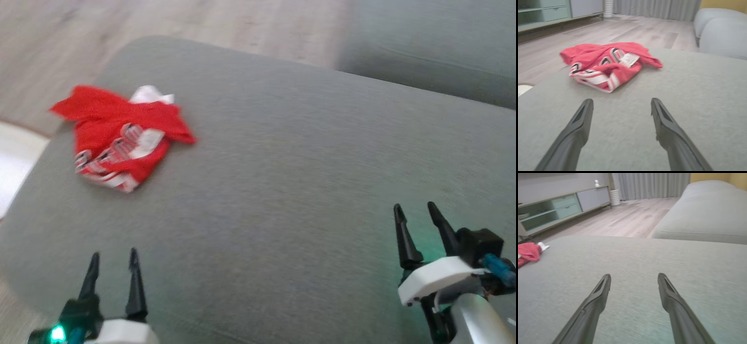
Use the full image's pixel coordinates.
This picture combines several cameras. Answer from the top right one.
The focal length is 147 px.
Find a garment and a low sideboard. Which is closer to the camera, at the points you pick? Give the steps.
Garment: pixel (609, 64), depth: about 24.7 cm
Low sideboard: pixel (528, 10), depth: about 152.7 cm
Depths: 24.7 < 152.7
Closer: garment
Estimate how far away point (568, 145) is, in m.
0.071
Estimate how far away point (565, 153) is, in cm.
6.7
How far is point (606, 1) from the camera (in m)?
2.899
